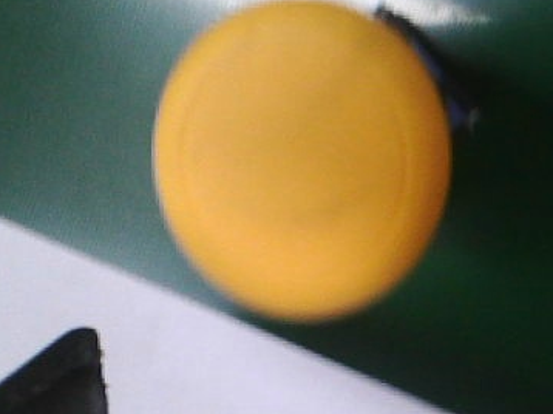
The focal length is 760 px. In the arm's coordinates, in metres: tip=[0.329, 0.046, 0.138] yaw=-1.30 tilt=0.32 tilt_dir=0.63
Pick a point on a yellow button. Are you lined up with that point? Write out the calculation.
Yellow button: pixel (303, 132)
Spot straight below the gripper: (396, 300)
Offset right in the picture ≈ -0.006 m
Offset up in the picture ≈ 0.039 m
Picture right, in the arm's axes = (cos(yaw), sin(yaw)) = (cos(-1.30), sin(-1.30)) = (0.267, -0.964)
Picture up, in the arm's axes = (-sin(yaw), cos(yaw)) = (0.964, 0.267)
Move = offset right × picture right + offset up × picture up = -0.006 × (0.267, -0.964) + 0.039 × (0.964, 0.267) = (0.036, 0.016) m
New position = tip + move = (0.329, 0.046) + (0.036, 0.016) = (0.365, 0.062) m
Distance to move = √(0.036² + 0.016²) = 0.039 m
Lined up (within 0.02 m)? 0.039 ≥ 0.02, so no
